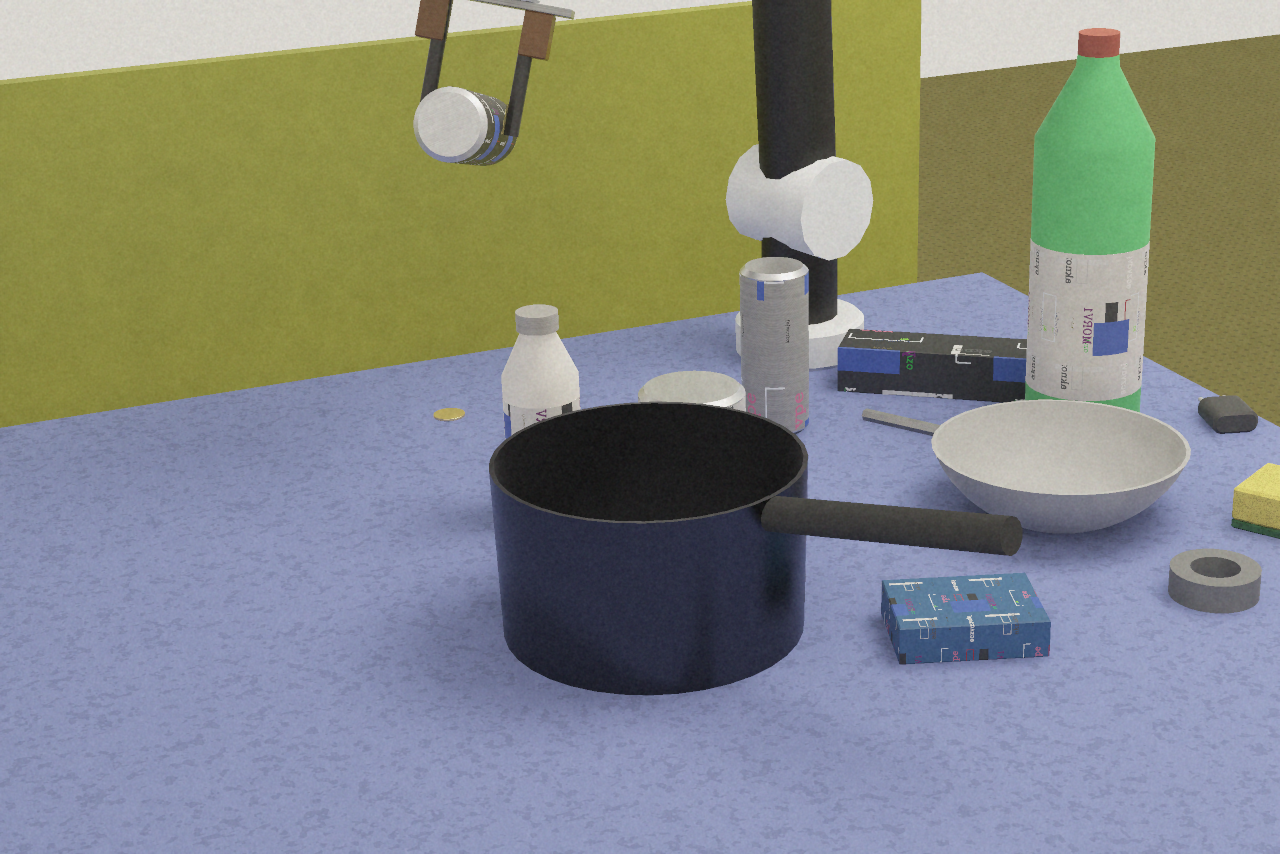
### Estimate the depth separation of the spot at pixel <989, 283> relative to the spot at pixel <452, 493>.
Approximately 0.43 meters.

### Which of the pot at <676, 572> or the can at <775, 340> is the shorter distance from the camera?
The pot.

### In three-dimensional space, how far apart are the charger at <1227, 414> and the coin at <449, 414>?
Approximately 0.61 meters.

### Judge whether the charger at <1227, 414> lies more than 0.87 meters away from the camera.
Yes.

### Estimate the distance from the camera to the coin at <449, 414>.
Approximately 1.73 meters.

### Estimate the distance from the camera to the spot at pixel <805, 513>.
Approximately 1.24 meters.

